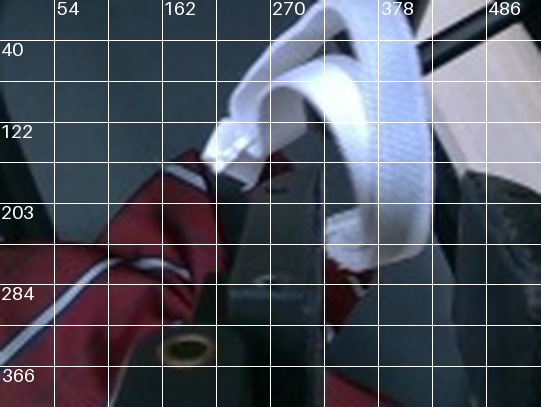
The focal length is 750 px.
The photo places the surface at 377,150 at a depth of 4 inches.
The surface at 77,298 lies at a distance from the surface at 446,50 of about 7 inches.
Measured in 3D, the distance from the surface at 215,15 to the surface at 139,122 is 2 inches.
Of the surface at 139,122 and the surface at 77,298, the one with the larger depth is the surface at 139,122.
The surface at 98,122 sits 12 inches from the camera.
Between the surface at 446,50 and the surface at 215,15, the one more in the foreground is the surface at 446,50.
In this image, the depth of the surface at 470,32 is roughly 5 inches.
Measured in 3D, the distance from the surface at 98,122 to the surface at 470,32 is 8 inches.
